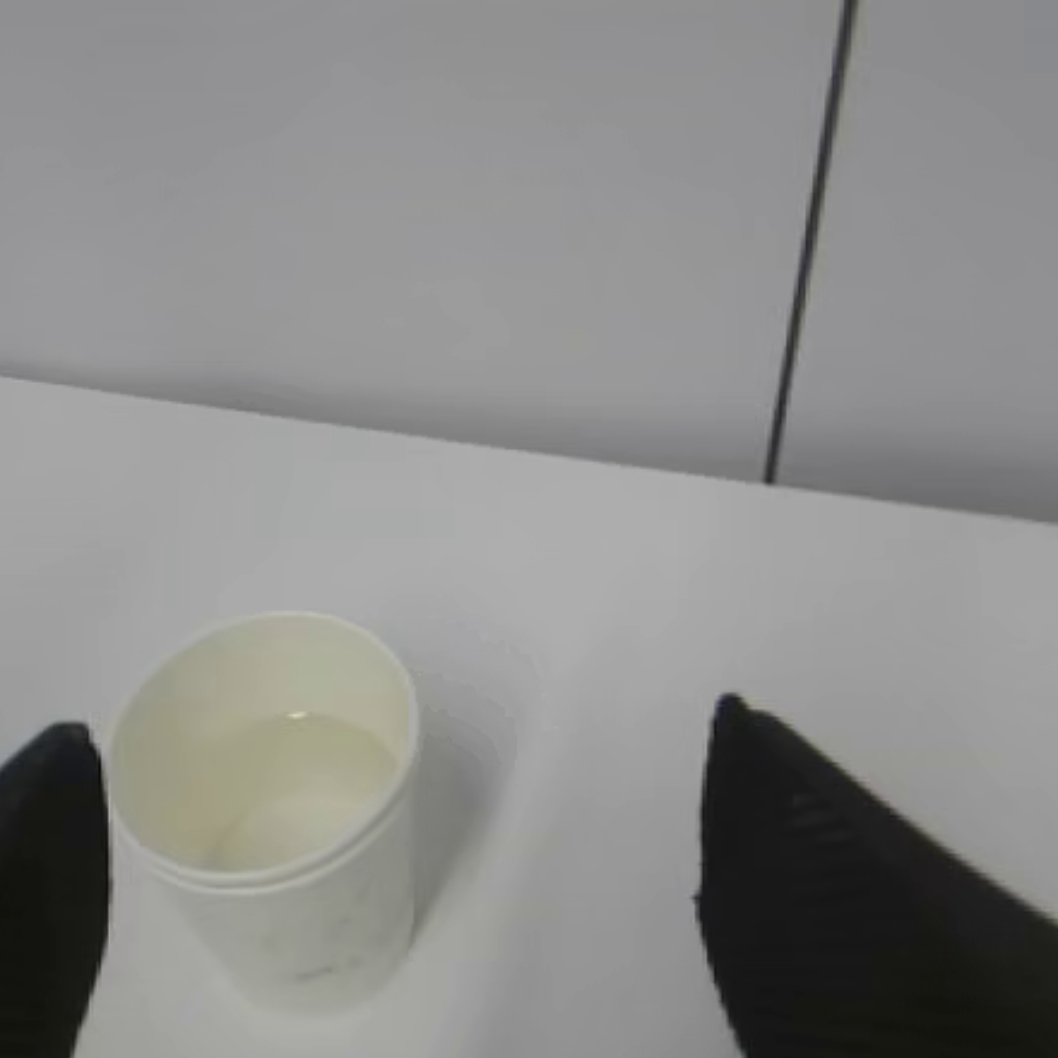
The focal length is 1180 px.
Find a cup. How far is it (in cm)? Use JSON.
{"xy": [268, 746], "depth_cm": 34.1}
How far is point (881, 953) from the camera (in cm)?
8.5
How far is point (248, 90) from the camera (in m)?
0.424
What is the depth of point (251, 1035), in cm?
31.1
